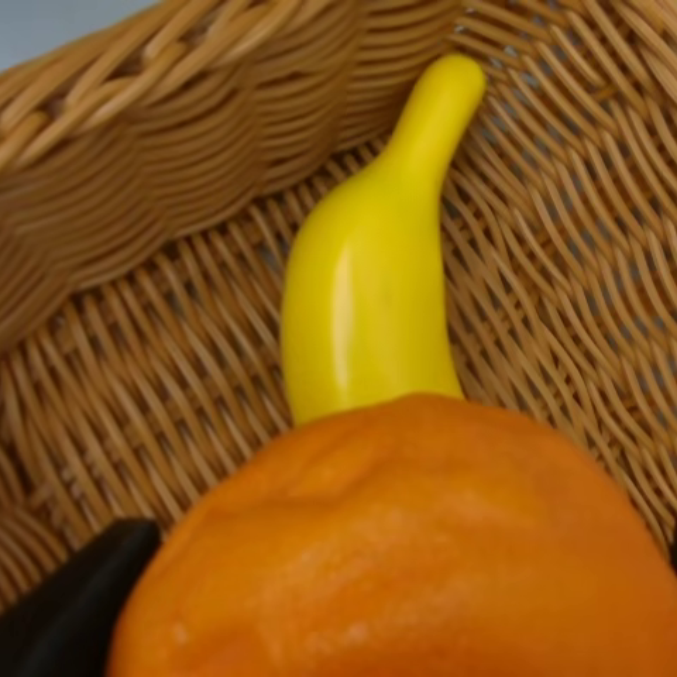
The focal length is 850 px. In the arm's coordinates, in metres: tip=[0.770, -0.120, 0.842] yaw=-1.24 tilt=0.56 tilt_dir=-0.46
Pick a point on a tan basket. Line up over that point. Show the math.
Tan basket: at (133, 177)
Going straight down, the gripper lands at: (248, 467)
Offset right in the picture ≈ -0.030 m
Offset up in the picture ≈ 0.063 m
Picture right, in the arm's axes = (cos(yaw), sin(yaw)) = (cos(-1.24), sin(-1.24)) = (0.325, -0.946)
Picture up, in the arm's axes = (-sin(yaw), cos(yaw)) = (0.946, 0.325)
Move = offset right × picture right + offset up × picture up = -0.030 × (0.325, -0.946) + 0.063 × (0.946, 0.325) = (0.050, 0.049) m
New position = tip + move = (0.770, -0.120) + (0.050, 0.049) = (0.820, -0.071) m
Distance to move = √(0.050² + 0.049²) = 0.070 m
Lined up to begin with (within 0.02 m)? 0.070 ≥ 0.02, so no
